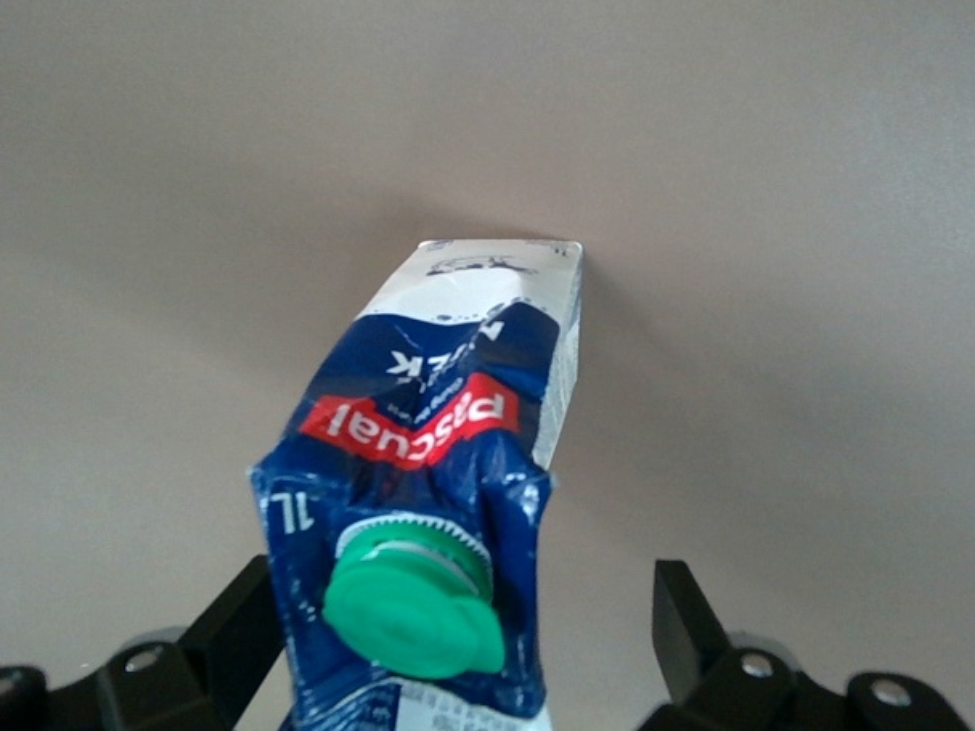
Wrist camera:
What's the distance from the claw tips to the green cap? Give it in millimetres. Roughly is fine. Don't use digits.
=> fifty-nine millimetres
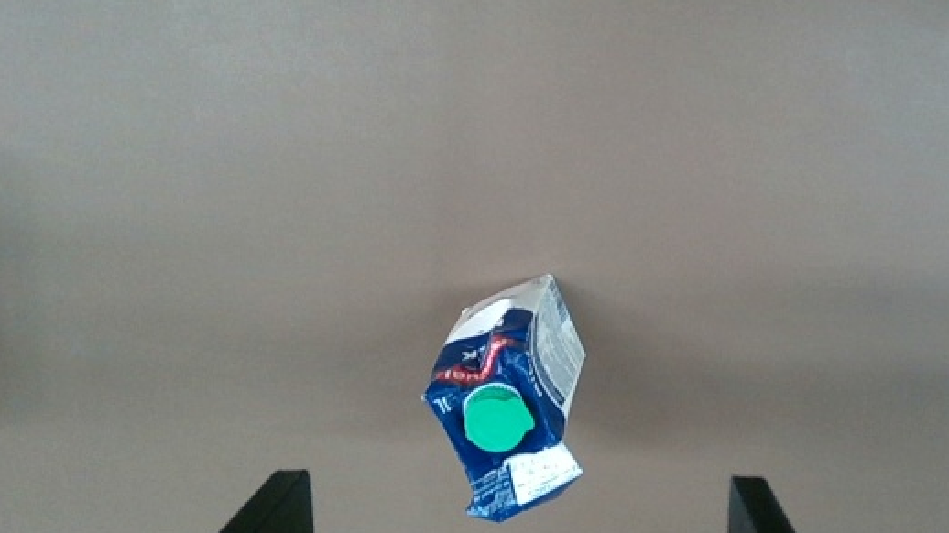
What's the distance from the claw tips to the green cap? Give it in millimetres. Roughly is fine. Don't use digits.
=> one hundred eighty-six millimetres
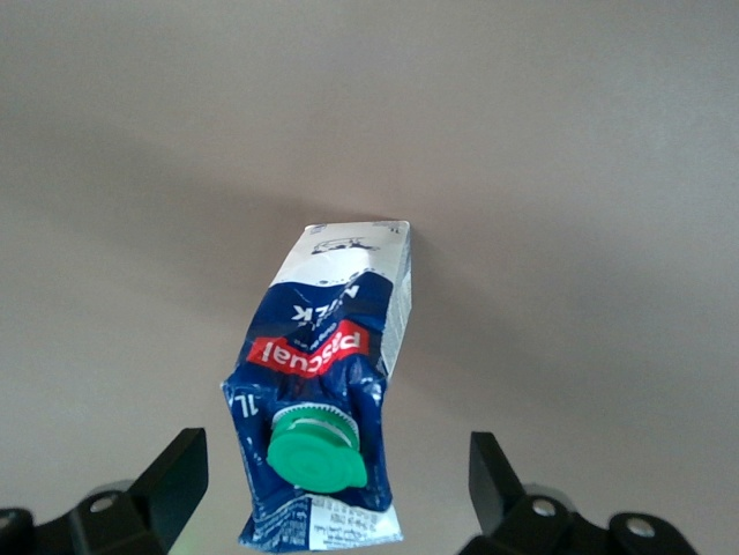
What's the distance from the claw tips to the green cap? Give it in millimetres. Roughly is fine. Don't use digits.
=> twenty millimetres
